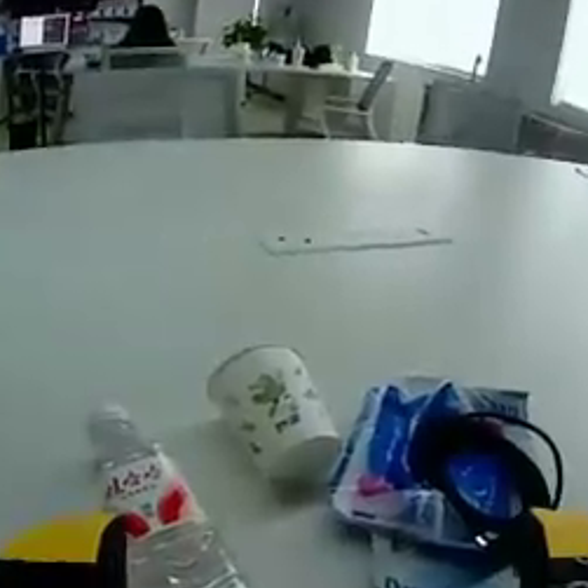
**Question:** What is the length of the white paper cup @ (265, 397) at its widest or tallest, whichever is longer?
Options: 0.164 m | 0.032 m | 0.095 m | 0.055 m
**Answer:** 0.095 m

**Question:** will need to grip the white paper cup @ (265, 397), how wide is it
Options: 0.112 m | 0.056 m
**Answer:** 0.056 m

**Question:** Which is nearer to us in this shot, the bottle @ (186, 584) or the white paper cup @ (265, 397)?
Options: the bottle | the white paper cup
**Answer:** the bottle

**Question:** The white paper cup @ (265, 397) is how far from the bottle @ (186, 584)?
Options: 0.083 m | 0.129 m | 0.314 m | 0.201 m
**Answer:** 0.129 m

